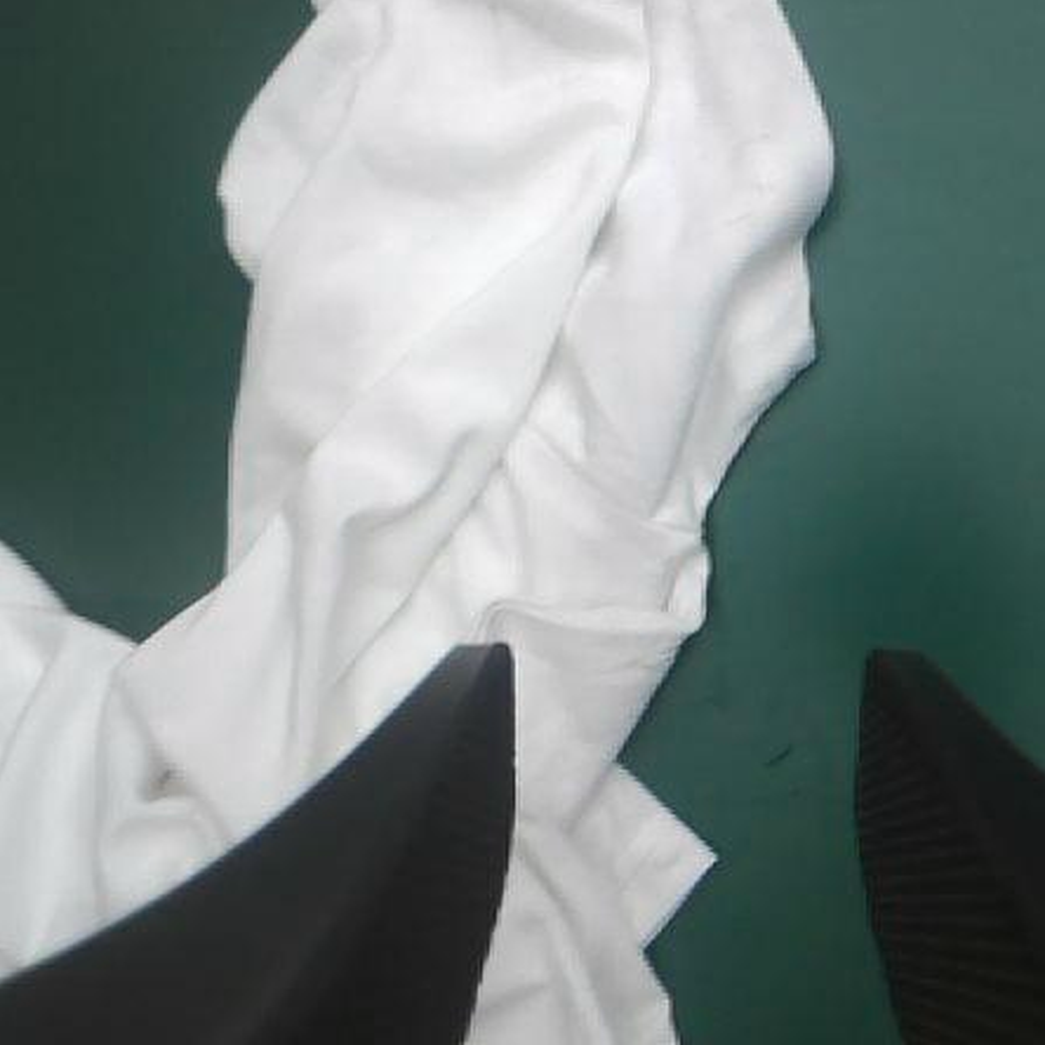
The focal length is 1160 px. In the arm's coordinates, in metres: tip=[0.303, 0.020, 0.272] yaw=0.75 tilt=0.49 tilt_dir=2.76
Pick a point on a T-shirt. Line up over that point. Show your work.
T-shirt: pixel (514, 342)
Where the gripper would land: (832, 607)
Offset right in the picture ≈ -0.086 m
Offset up in the picture ≈ 0.069 m
Picture right, in the arm's axes = (cos(yaw), sin(yaw)) = (cos(0.75), sin(0.75)) = (0.732, 0.682)
Picture up, in the arm's axes = (-sin(yaw), cos(yaw)) = (-0.682, 0.732)
Move = offset right · picture right + offset up · picture up = -0.086 · (0.732, 0.682) + 0.069 · (-0.682, 0.732) = (-0.110, -0.008) m
New position = tip + move = (0.303, 0.020) + (-0.110, -0.008) = (0.193, 0.012) m
Distance to move = √((-0.110)² + (-0.008)²) = 0.110 m
Already lined up (within 0.02 m)? 0.110 ≥ 0.02, so no
